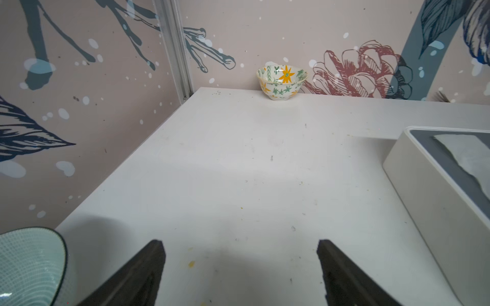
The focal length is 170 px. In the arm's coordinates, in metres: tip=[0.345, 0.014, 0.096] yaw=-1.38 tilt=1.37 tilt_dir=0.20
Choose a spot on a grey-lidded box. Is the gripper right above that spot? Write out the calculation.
Grey-lidded box: pixel (424, 191)
Spot straight below the gripper: (244, 295)
Offset right in the picture ≈ 0.191 m
Offset up in the picture ≈ 0.073 m
Picture right, in the arm's axes = (cos(yaw), sin(yaw)) = (cos(-1.38), sin(-1.38)) = (0.190, -0.982)
Picture up, in the arm's axes = (-sin(yaw), cos(yaw)) = (0.982, 0.190)
Move = offset right × picture right + offset up × picture up = 0.191 × (0.190, -0.982) + 0.073 × (0.982, 0.190) = (0.108, -0.174) m
Goal = tip + move = (0.345, 0.014) + (0.108, -0.174) = (0.453, -0.160) m
Length of the move = √(0.108² + (-0.174)²) = 0.205 m
Lined up (within 0.02 m)? 0.205 ≥ 0.02, so no
